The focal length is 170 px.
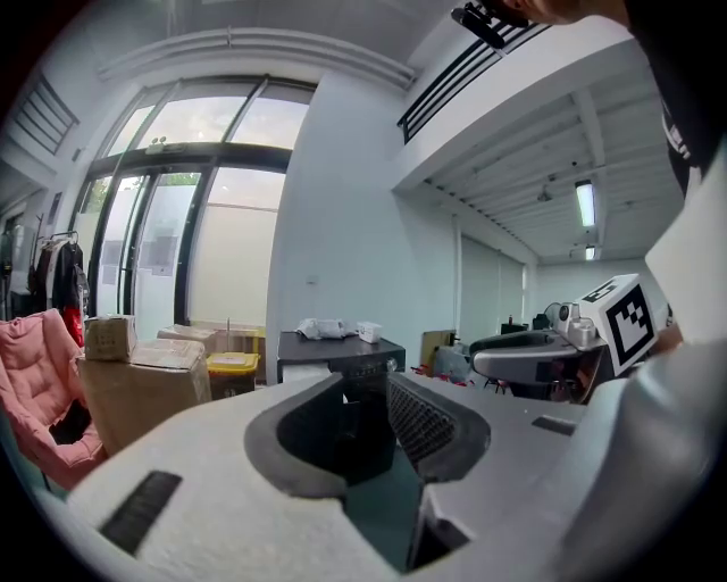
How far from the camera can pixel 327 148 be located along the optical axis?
5.150ft

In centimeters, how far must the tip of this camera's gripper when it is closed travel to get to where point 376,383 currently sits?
71.2

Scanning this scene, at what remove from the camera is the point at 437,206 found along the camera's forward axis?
2.164 meters

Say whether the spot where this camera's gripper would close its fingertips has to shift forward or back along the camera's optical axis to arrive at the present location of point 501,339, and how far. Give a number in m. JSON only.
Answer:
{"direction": "forward", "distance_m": 0.066}

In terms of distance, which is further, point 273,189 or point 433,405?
point 273,189

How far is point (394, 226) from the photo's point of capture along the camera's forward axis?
6.118 feet

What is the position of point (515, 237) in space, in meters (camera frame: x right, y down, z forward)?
(3.523, -1.187, 3.068)

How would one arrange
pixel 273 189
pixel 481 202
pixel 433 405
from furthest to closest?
1. pixel 481 202
2. pixel 273 189
3. pixel 433 405

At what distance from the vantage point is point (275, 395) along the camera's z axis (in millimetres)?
72

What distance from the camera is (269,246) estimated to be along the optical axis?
5.392ft

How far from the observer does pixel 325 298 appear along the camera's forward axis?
1.543 meters

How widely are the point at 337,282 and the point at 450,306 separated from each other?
159.2 cm

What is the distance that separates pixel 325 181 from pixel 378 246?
0.875 meters

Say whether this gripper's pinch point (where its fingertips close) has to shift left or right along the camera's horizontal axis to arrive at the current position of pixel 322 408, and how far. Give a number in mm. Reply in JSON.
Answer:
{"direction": "left", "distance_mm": 31}

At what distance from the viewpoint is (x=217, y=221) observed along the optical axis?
56.37 inches

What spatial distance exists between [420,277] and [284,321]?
5.094ft

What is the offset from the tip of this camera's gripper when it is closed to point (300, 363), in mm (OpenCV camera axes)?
(-240, 229, 486)

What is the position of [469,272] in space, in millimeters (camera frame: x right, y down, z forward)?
(1810, -274, 2590)

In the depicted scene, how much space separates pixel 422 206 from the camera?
2057 mm

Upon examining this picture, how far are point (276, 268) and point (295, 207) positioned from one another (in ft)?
1.977

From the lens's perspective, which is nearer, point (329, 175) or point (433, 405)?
point (433, 405)

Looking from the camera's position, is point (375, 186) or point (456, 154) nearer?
point (456, 154)

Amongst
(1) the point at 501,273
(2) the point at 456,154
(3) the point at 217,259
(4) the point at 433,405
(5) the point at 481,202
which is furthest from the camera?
(1) the point at 501,273

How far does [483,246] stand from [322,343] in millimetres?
3434

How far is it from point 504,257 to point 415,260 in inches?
118.23

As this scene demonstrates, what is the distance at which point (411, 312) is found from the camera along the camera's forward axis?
190.4 centimetres

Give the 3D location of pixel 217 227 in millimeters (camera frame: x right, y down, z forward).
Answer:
(-1520, -640, 1431)
